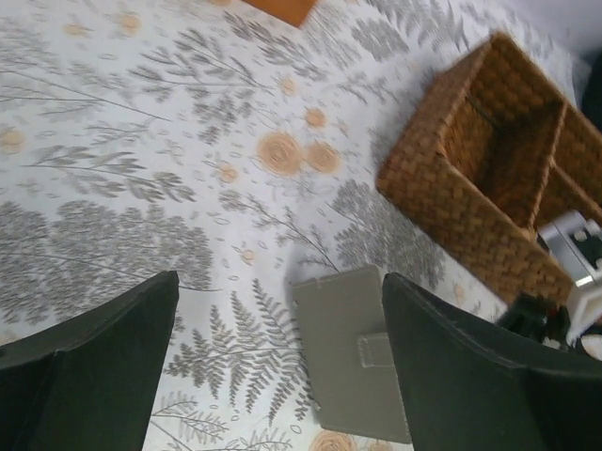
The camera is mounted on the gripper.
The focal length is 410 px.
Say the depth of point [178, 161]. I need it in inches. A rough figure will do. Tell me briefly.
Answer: Maybe 12 inches.
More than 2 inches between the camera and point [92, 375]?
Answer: Yes.
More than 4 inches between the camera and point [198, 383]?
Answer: Yes.
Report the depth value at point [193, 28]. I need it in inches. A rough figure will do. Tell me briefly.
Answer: Close to 13 inches.
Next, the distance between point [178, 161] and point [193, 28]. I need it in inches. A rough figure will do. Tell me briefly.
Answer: Somewhere around 5 inches.
